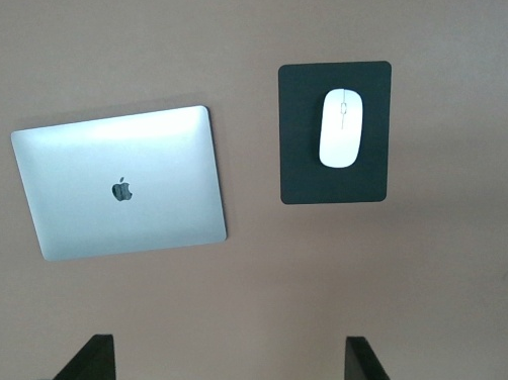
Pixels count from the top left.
> Turning the camera which way, right or left, would succeed in moving the mouse toward the centre of the frame?
right
> Would recording the width of the mouse in place of the width of the silver laptop overestimate or underestimate the true width of the silver laptop?
underestimate
> To drag the silver laptop away from the mouse, should I pull it leftward in the picture?
yes
> Standing equally far from each, which of the silver laptop or the mouse would call for the shorter focal length to fill the shot?
the silver laptop
> Cropping in from just one edge, from which edge, top or bottom, would the silver laptop survive longer than the mouse?
top
